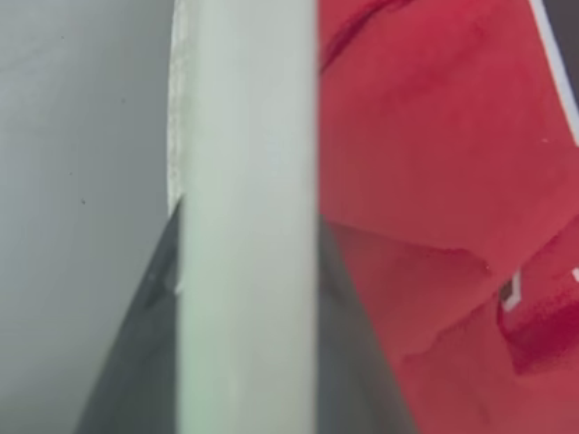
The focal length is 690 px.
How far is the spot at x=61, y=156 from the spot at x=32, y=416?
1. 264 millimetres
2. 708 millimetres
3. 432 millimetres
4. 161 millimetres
4
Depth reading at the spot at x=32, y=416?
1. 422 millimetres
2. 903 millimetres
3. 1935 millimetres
1
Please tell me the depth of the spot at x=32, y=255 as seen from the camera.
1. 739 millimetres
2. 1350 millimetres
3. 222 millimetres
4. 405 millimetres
4
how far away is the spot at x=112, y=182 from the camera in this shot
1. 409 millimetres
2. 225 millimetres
1
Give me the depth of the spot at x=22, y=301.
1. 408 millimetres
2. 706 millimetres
1
